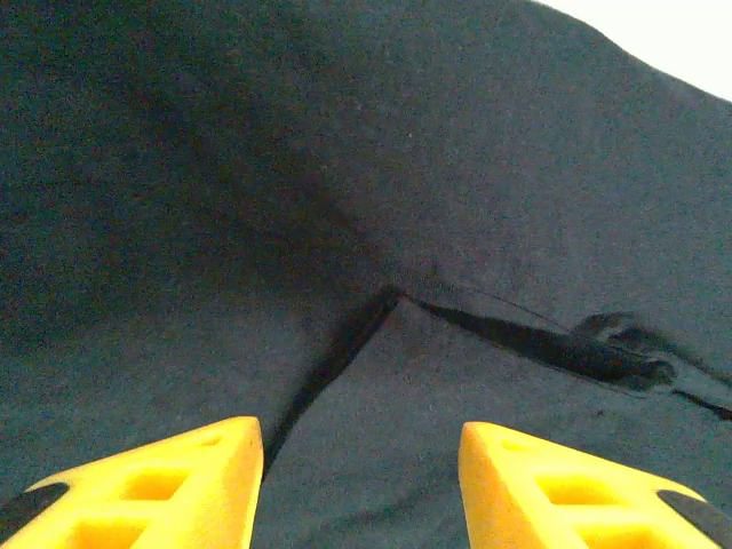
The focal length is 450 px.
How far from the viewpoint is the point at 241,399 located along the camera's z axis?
13.7cm

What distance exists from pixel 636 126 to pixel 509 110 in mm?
56

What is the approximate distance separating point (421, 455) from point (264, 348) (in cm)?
6.9

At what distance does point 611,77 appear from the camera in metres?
0.160

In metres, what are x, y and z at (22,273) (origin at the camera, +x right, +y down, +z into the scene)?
(-0.085, -0.001, 0.112)

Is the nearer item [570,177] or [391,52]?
[391,52]

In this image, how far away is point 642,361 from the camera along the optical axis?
0.573 ft

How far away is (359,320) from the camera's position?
0.460ft

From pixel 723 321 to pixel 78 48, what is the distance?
0.856 feet

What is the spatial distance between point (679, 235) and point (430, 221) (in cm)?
11.5

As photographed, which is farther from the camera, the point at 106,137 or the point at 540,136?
the point at 540,136

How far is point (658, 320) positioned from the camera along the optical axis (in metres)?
0.188

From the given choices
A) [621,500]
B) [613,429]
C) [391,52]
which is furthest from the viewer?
[613,429]

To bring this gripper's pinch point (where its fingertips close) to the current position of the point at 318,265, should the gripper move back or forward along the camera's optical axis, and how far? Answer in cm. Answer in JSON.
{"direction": "forward", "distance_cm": 4.1}

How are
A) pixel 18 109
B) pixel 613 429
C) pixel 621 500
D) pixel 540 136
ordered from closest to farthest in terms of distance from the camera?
pixel 621 500 → pixel 18 109 → pixel 540 136 → pixel 613 429

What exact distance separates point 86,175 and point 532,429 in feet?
0.563

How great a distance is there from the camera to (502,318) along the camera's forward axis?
161 millimetres

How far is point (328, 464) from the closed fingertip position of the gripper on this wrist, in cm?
6.3

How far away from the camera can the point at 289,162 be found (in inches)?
4.89

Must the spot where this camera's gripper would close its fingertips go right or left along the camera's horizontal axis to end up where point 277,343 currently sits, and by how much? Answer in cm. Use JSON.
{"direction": "left", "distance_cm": 2.6}

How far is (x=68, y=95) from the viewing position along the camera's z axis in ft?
0.352

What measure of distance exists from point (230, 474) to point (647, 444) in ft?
0.641

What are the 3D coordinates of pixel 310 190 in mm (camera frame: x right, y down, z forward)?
(-14, -25, 128)

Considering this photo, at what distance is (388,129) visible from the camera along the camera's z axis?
13.7cm

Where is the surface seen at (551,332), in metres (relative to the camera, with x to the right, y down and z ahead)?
(0.071, 0.020, 0.166)

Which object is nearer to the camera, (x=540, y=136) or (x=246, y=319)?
(x=246, y=319)

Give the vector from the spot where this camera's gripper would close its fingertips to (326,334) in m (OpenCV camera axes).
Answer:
(-0.011, -0.017, 0.045)
